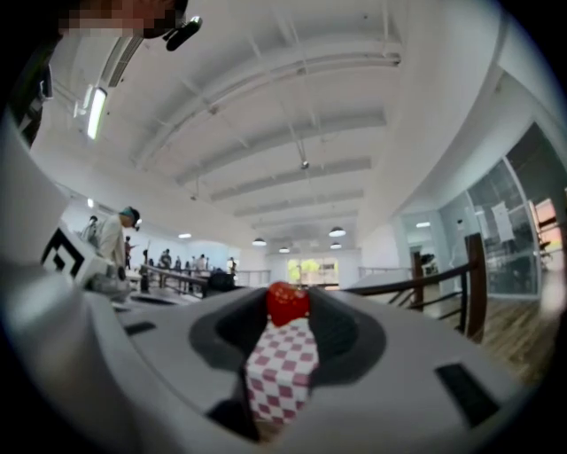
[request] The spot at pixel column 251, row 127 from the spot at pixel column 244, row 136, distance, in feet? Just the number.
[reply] 1
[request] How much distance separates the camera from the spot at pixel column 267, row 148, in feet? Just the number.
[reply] 9
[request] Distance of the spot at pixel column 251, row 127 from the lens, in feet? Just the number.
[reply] 8
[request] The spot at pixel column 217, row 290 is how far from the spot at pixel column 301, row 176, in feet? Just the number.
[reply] 12
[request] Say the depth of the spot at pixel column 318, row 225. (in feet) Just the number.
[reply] 22
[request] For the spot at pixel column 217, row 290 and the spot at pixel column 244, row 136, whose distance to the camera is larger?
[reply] spot at pixel column 244, row 136
